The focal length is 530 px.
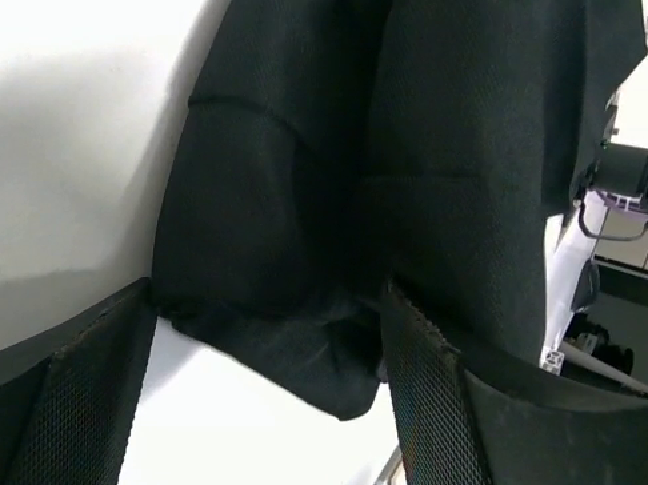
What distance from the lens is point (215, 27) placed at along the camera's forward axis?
0.137 meters

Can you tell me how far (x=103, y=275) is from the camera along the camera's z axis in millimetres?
131

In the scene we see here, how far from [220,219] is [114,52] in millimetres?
48

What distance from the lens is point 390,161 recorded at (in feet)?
0.451

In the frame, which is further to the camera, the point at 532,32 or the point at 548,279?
the point at 548,279

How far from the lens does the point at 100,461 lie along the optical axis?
0.345ft

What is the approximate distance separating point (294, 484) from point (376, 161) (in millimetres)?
195

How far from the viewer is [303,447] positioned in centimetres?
26.4

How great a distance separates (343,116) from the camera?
0.155 metres

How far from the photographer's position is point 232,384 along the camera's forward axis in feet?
0.640

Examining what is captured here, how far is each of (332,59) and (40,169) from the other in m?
0.083

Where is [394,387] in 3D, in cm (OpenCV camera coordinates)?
(1.7, 3.6, 13.1)

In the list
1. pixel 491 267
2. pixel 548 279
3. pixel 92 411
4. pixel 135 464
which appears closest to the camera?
pixel 92 411

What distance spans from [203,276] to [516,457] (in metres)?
0.095

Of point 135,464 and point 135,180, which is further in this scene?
point 135,464

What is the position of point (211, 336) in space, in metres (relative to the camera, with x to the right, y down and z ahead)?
(-0.035, 0.029, 0.161)

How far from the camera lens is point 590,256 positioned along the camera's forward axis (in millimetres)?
1066

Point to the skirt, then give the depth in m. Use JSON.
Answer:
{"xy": [299, 236], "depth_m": 0.148}
